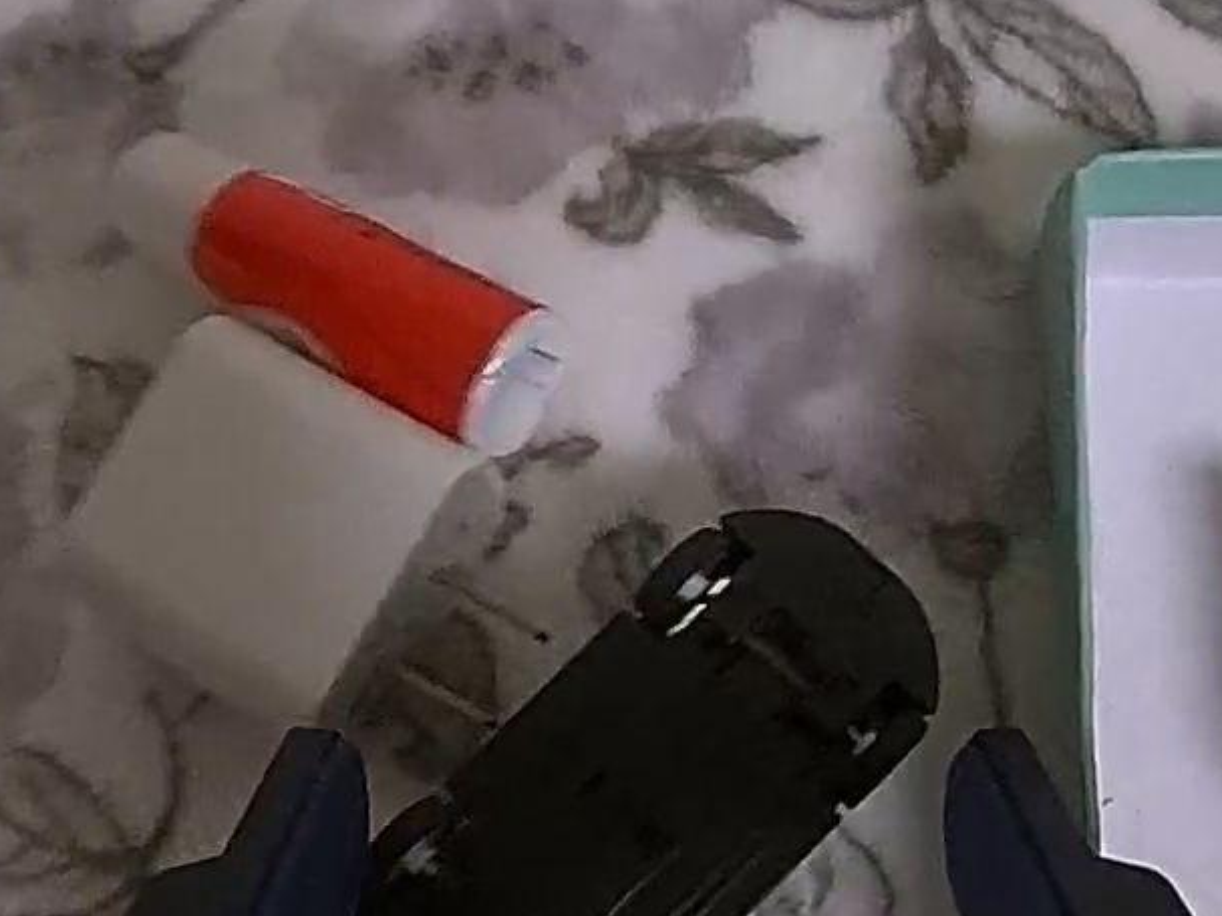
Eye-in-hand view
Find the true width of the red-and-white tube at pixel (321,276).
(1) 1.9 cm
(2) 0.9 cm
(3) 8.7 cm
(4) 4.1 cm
1
